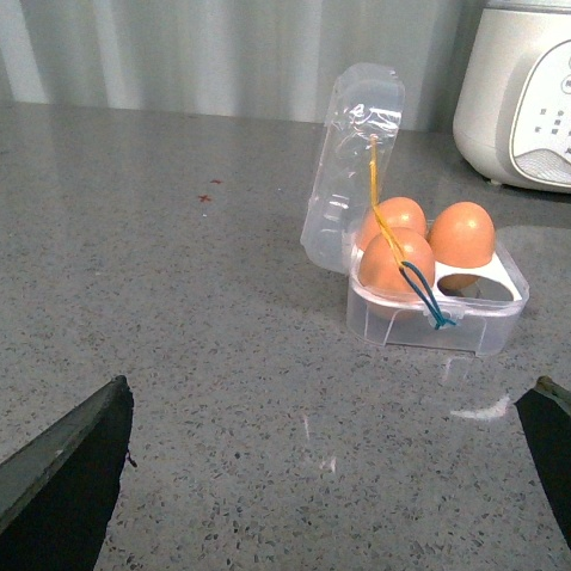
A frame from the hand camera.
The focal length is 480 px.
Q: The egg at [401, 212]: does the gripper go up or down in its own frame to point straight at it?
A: down
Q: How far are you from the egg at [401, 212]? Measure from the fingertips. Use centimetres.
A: 20.6 centimetres
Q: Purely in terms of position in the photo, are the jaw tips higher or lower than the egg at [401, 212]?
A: lower
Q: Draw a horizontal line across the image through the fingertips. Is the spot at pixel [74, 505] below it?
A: yes
